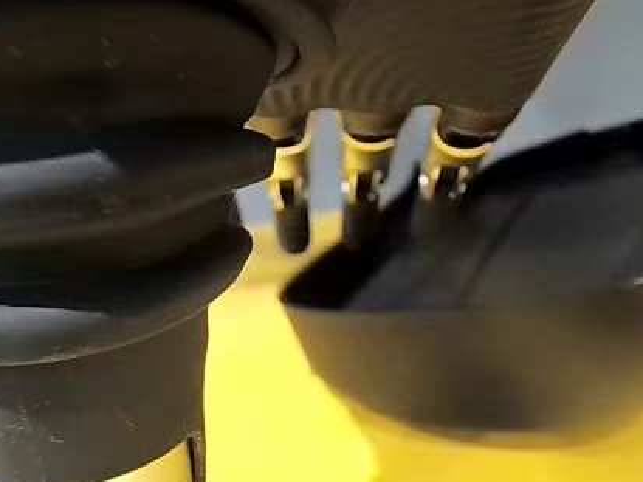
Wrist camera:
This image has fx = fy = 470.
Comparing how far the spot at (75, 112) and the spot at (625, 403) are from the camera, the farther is the spot at (625, 403).
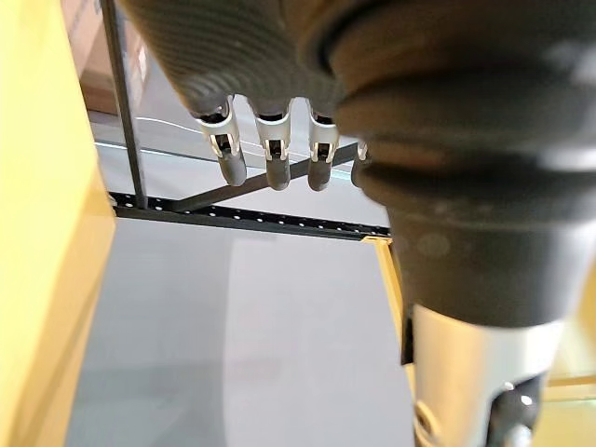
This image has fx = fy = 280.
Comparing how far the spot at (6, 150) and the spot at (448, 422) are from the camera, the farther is the spot at (6, 150).
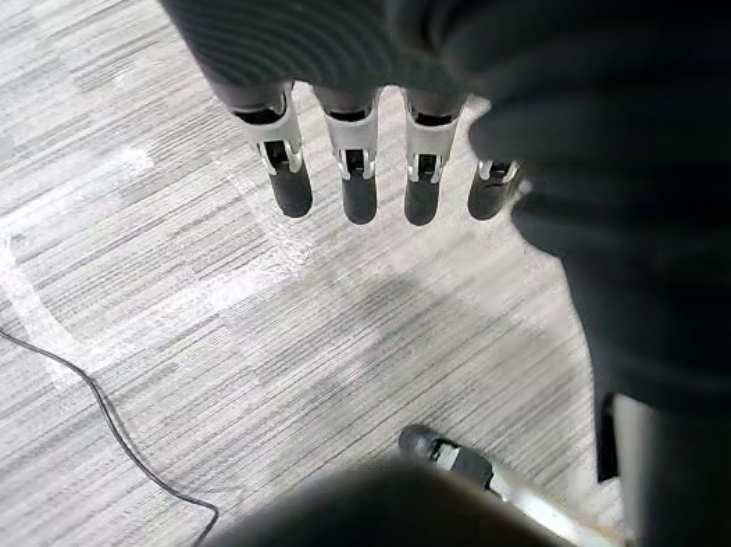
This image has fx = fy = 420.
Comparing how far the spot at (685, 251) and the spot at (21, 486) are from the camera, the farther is the spot at (21, 486).
